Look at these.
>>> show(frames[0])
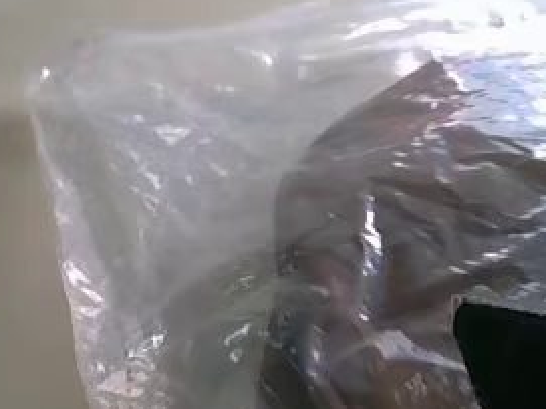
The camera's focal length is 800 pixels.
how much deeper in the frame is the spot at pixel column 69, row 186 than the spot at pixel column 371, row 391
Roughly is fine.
4 inches.
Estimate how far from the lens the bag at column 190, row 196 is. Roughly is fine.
9 inches.
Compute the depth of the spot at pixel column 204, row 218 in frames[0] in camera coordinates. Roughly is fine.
9 inches.
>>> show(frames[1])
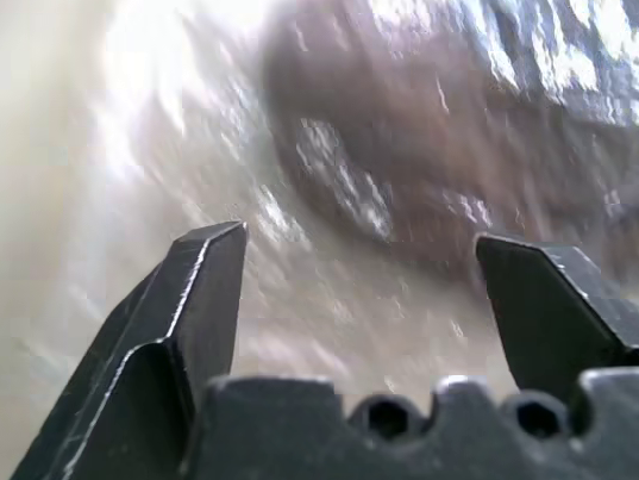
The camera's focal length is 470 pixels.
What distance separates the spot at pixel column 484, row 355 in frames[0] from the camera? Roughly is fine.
4 inches.
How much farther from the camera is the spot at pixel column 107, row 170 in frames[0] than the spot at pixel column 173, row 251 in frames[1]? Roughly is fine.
7 inches.
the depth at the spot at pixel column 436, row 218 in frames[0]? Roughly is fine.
7 inches.
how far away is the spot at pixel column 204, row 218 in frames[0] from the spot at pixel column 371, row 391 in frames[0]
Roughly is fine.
4 inches.
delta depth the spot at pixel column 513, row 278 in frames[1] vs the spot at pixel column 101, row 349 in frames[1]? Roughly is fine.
1 inch.
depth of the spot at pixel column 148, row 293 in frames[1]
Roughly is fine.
3 inches.
